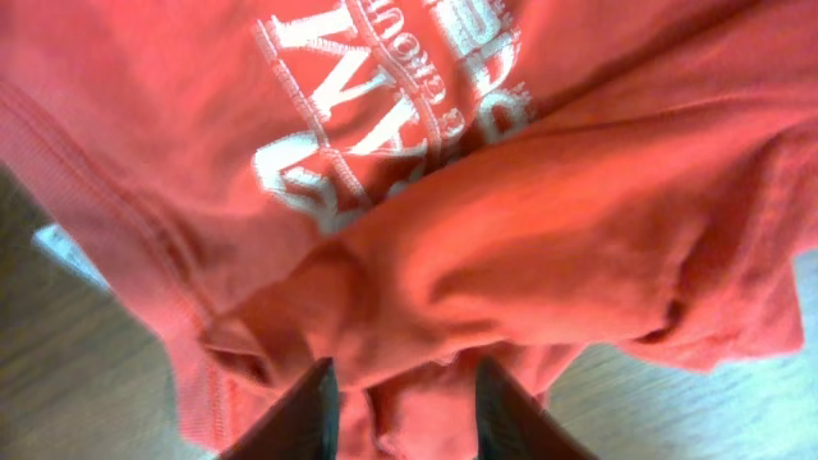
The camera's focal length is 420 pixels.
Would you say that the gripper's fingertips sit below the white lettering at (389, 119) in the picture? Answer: Yes.
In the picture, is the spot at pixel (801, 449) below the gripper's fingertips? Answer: Yes.
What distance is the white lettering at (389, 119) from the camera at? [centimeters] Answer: 13.0 centimetres.
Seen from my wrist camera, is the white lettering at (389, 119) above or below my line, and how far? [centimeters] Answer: 4.6 centimetres up.
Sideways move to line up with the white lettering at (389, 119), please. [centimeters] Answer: 0.6 centimetres to the left.
